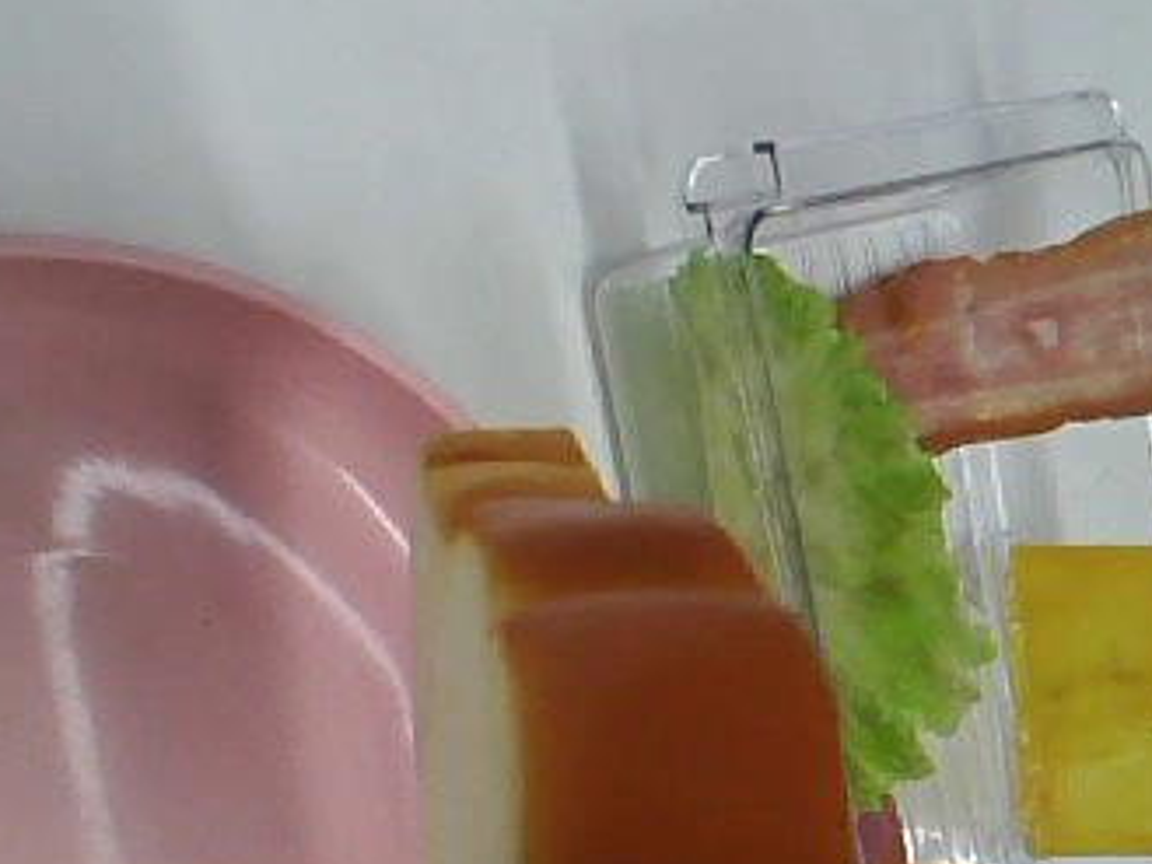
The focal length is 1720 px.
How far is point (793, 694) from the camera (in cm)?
8.8
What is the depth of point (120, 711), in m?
0.277
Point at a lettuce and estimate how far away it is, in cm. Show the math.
Pixel: (901, 645)
Edge pixels: (712, 254), (943, 733)
Span in the image = sqrt((943 - 712)**2 + (733 - 254)**2) = 532 px
Physical span ~ 9.7 cm
Distance from the camera = focal length * physical span / span in the image = 1720 * 9.7 / 532 = 31.4 cm
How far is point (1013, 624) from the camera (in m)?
0.439
